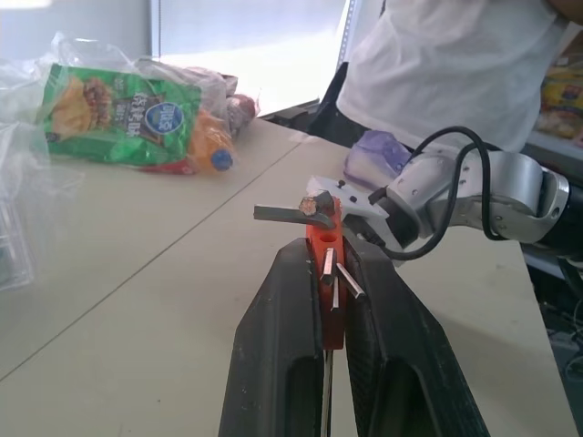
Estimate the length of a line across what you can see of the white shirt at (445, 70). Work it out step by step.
Real size ≈ 38.2 cm
Endpoints: (349, 66), (544, 76)
Size in pixels = √((544 - 349)² + (76 - 66)²) = 195 px
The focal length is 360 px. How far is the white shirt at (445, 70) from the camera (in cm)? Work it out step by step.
Distance = focal length · real size / size in pixels = 360 · 38.2 / 195 = 70.5 cm
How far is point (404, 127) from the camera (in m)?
0.737
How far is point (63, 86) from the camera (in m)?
0.484
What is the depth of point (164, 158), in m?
0.475
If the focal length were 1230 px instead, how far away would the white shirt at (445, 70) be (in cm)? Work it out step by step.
Distance = focal length · real size / size in pixels = 1230 · 38.2 / 195 = 241.0 cm
